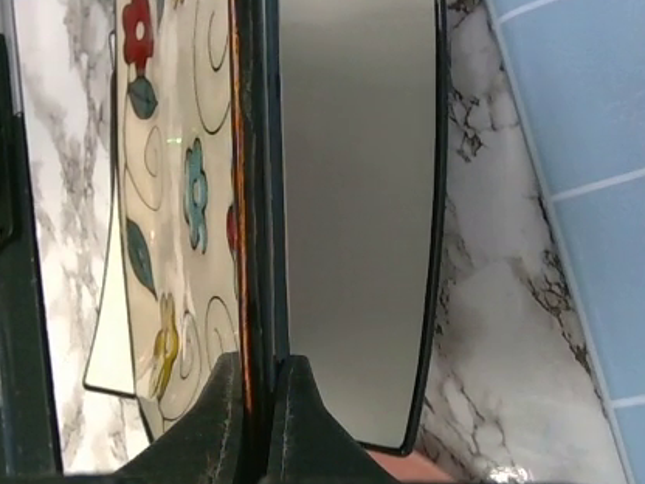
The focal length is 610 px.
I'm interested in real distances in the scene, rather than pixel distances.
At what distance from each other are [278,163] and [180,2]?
0.11 metres

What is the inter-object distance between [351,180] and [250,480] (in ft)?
0.57

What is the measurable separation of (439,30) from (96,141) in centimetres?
30.2

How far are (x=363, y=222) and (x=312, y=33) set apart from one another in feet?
0.29

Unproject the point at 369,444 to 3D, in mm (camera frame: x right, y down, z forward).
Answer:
(17, 75, 223)

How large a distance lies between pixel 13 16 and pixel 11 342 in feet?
0.95

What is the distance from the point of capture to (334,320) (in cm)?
24.3

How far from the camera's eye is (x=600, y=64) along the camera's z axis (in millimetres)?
253

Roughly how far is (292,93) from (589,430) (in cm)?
18.6

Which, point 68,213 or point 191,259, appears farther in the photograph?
point 68,213

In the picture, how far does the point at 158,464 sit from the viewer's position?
3.12 inches

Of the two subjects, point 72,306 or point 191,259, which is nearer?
point 191,259

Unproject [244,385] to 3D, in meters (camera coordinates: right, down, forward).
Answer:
(-0.015, 0.027, 0.114)

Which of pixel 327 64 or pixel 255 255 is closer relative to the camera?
pixel 255 255

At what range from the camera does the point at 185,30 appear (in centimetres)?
18.5

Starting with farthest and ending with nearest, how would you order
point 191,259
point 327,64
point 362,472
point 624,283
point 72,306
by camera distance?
1. point 72,306
2. point 327,64
3. point 624,283
4. point 191,259
5. point 362,472

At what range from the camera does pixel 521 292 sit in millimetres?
261

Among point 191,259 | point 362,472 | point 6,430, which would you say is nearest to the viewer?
point 362,472

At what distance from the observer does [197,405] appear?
0.10 metres

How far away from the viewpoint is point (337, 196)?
0.25m

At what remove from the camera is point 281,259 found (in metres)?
0.11

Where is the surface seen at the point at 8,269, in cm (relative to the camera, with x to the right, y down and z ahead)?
(-26.6, 2.3, 50.0)

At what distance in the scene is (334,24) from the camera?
26.0 centimetres
